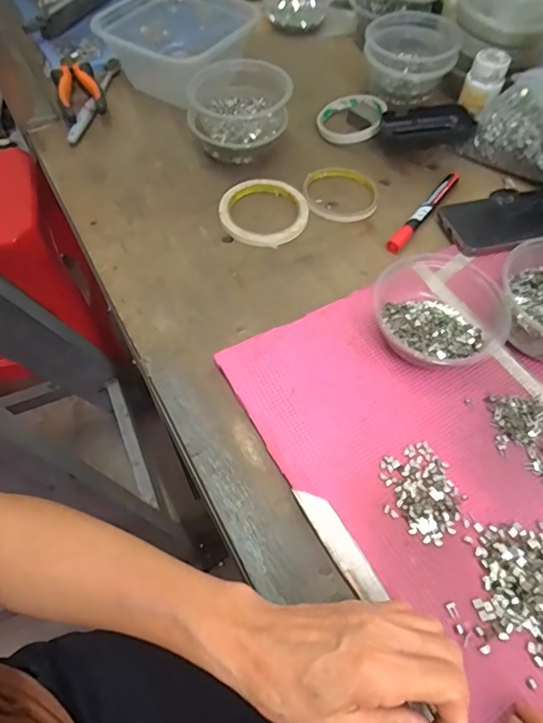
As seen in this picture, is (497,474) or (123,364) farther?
(123,364)

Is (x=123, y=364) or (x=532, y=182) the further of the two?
(x=123, y=364)

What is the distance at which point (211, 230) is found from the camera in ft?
1.767

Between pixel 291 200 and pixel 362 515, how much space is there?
35.7cm

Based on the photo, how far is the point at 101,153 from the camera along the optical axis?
606 millimetres

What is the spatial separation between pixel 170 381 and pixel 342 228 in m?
0.255

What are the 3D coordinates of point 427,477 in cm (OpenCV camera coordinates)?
(12.2, 9.1, 38.6)

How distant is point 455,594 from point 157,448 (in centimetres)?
67.1

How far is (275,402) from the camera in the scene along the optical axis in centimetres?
42.2

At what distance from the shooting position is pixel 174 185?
1.931ft

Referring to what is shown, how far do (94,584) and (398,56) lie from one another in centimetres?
72.9

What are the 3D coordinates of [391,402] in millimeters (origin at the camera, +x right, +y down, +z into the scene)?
(102, 35, 424)

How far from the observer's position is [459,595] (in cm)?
34.3

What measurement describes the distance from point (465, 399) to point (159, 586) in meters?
0.285

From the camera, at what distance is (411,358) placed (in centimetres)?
42.1

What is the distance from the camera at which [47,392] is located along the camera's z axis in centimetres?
104.4

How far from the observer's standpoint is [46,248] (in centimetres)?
106.4

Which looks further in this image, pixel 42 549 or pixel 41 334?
pixel 41 334

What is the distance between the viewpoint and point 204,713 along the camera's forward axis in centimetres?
45.5

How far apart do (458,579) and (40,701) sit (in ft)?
1.108

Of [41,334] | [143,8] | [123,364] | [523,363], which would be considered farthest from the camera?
[123,364]

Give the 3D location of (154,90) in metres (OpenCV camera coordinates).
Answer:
(-0.152, -0.353, 0.644)

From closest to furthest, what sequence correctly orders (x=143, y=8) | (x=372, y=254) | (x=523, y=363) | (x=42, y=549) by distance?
1. (x=42, y=549)
2. (x=523, y=363)
3. (x=372, y=254)
4. (x=143, y=8)
